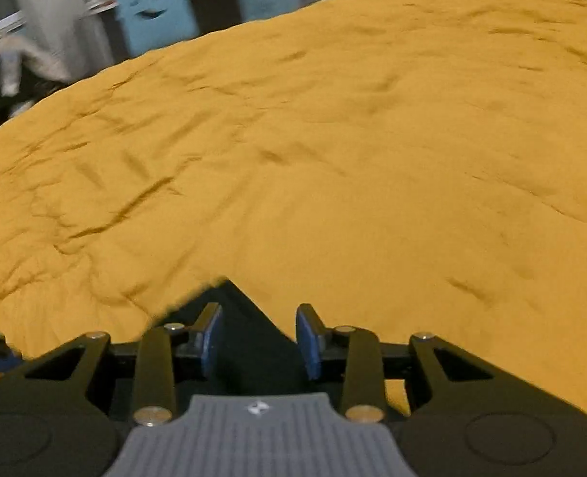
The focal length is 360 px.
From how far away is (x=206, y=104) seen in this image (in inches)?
20.51

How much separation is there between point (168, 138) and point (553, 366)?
48.9 cm

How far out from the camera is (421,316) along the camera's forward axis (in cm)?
23.8

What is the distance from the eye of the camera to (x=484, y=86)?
530mm

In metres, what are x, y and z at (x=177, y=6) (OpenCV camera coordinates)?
(-0.624, -1.306, 1.665)

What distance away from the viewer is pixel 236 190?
1.183 feet

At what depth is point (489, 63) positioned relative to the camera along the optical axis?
2.032 ft

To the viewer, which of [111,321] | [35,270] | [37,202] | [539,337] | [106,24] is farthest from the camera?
[106,24]

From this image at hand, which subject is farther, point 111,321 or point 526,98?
point 526,98

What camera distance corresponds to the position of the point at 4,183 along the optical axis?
452mm

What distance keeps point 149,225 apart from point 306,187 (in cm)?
15.7

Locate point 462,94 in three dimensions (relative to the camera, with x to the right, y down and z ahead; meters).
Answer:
(0.274, -0.223, 0.503)

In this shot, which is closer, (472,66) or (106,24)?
(472,66)

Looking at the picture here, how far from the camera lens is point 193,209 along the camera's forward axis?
0.35 m

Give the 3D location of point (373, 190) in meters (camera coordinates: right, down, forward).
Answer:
(0.077, -0.046, 0.341)

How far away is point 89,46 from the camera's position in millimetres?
2070

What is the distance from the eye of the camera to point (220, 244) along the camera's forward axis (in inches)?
12.10

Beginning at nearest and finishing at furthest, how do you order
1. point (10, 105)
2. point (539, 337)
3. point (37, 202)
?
1. point (539, 337)
2. point (37, 202)
3. point (10, 105)

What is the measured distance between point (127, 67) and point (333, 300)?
0.70 meters

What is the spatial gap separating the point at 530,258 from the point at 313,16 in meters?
0.81

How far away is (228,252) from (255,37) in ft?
2.04

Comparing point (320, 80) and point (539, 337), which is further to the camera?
point (320, 80)

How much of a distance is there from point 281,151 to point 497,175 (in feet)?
0.80
